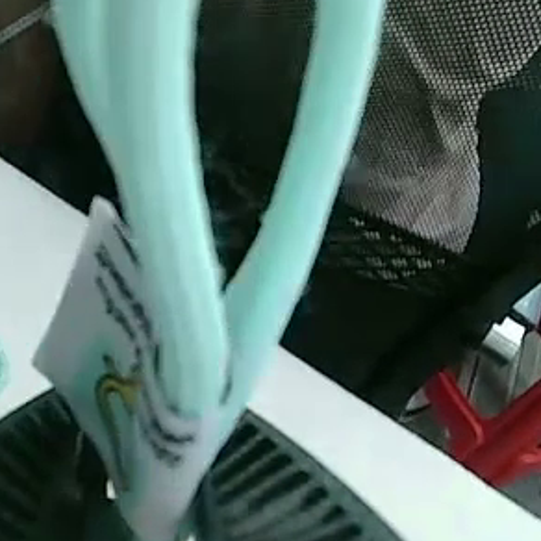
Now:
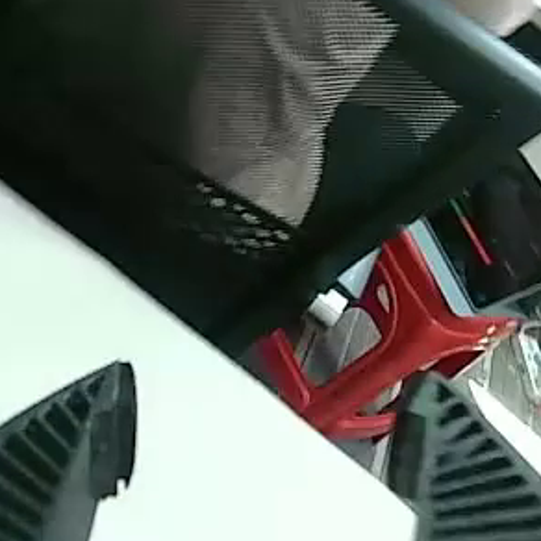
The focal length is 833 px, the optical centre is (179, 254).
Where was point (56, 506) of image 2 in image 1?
on the gripper
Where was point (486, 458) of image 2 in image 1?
on the gripper
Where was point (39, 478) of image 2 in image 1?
on the gripper
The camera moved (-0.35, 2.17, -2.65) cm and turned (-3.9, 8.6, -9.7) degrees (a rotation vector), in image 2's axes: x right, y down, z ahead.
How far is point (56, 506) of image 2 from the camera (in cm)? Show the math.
Same point in image 1: it moves with the camera, so can't triangulate
Depth by eye ≈ 10.1 cm
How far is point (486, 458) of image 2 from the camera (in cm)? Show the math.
Same point in image 1: it moves with the camera, so can't triangulate
Depth by eye ≈ 10.5 cm
